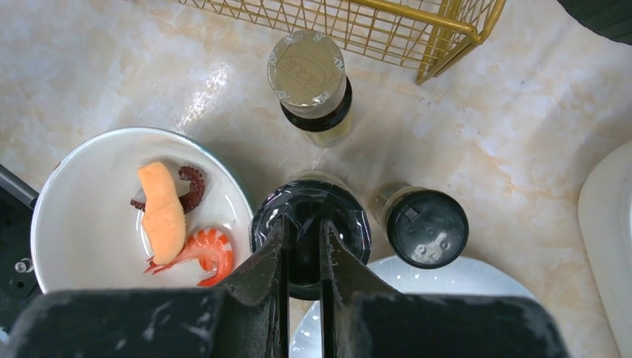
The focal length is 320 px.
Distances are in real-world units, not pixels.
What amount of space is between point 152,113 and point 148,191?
0.251ft

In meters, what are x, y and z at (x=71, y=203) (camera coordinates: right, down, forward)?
(-0.173, 0.016, 0.226)

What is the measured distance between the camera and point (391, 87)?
260 millimetres

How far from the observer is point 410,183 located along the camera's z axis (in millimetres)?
264

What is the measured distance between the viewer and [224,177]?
25.6cm

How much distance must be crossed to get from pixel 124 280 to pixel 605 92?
407mm

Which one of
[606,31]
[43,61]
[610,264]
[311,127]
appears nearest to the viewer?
[311,127]

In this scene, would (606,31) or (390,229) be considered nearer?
(390,229)

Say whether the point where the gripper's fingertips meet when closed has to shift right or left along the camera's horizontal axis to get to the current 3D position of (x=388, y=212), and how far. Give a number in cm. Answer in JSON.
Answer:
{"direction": "right", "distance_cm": 4.3}

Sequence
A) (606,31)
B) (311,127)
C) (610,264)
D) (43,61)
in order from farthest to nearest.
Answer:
1. (43,61)
2. (606,31)
3. (610,264)
4. (311,127)

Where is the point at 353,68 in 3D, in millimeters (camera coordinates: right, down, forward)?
(30, -92, 261)

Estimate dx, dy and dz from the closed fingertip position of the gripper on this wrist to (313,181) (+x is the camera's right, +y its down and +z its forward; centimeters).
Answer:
(0.3, -2.0, 1.2)

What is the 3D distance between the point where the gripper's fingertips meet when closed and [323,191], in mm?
19

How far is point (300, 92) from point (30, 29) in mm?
310

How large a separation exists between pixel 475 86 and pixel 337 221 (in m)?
0.18

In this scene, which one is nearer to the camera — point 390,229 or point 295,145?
point 390,229

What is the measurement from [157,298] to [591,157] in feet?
1.06

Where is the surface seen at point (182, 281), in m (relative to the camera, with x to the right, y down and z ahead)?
(-0.113, 0.084, 0.269)

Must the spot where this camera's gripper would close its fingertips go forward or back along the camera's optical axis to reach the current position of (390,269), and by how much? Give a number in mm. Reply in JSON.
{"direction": "forward", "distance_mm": 85}

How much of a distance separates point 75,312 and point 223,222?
0.24m

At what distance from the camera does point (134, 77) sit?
0.28 metres

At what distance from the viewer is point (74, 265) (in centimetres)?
23.0

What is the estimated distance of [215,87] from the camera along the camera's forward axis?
270 mm

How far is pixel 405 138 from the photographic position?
0.26 m

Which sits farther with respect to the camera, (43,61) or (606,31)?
(43,61)

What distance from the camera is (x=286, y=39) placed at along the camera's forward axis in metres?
0.11

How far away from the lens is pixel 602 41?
0.25 metres
